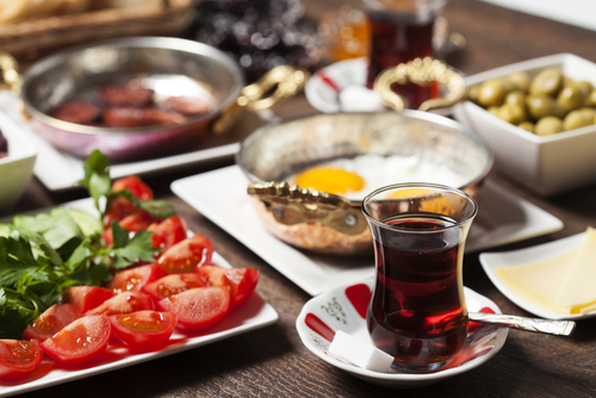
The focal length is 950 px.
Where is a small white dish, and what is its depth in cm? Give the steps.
Location: (343, 269)
Edges: (172, 187), (562, 227)
Span in the image = sqrt((562 - 172)**2 + (227 - 187)**2) = 392 px
Physical span ~ 22.9 cm
Depth = focal length * physical span / span in the image = 950 * 22.9 / 392 = 55.5 cm
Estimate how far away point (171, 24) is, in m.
0.84
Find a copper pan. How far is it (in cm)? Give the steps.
Location: (351, 142)
Edges: (253, 199), (467, 128)
Span in the image = sqrt((467 - 253)**2 + (199 - 128)**2) = 225 px
Physical span ~ 13.9 cm
Depth = focal length * physical span / span in the image = 950 * 13.9 / 225 = 58.7 cm
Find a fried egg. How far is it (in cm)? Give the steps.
Location: (372, 174)
Edges: (286, 179), (463, 176)
Span in the image = sqrt((463 - 286)**2 + (179 - 176)**2) = 177 px
Physical span ~ 10.8 cm
Depth = focal length * physical span / span in the image = 950 * 10.8 / 177 = 58.0 cm
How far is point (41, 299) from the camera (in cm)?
47.2
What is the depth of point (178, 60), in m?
0.78
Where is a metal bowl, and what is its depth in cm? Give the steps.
Location: (148, 73)
Edges: (22, 99), (300, 85)
Span in the image = sqrt((300 - 22)**2 + (99 - 85)**2) = 278 px
Physical span ~ 22.0 cm
Depth = focal length * physical span / span in the image = 950 * 22.0 / 278 = 75.2 cm
